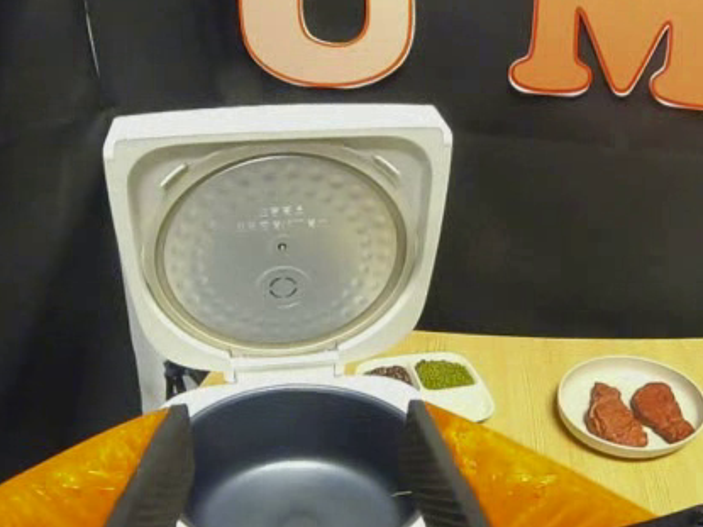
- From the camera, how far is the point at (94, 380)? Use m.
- 0.982 meters or so.
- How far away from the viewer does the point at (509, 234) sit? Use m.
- Estimated at 0.802 meters.
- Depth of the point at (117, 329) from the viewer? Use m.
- It's about 1.052 meters away.
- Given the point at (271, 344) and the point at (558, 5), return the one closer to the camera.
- The point at (271, 344), by the look of it.
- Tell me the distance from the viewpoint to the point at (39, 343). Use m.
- About 0.812 meters.
